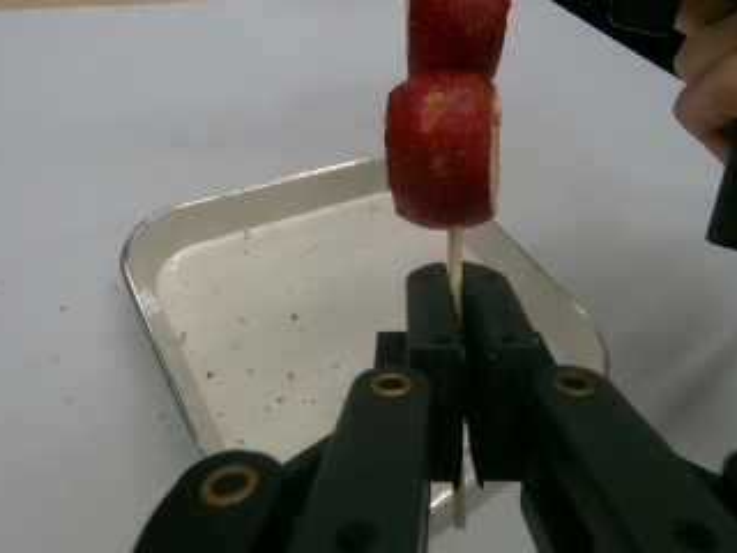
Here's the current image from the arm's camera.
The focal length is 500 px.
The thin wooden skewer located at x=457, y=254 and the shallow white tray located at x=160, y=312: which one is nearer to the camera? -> the thin wooden skewer
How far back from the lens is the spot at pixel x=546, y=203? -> 27.8 cm
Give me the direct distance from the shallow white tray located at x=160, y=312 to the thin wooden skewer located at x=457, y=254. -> 13.6 cm
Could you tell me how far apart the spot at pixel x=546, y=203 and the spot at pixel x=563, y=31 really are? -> 28.7 cm
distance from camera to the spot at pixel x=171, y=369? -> 16.9 cm
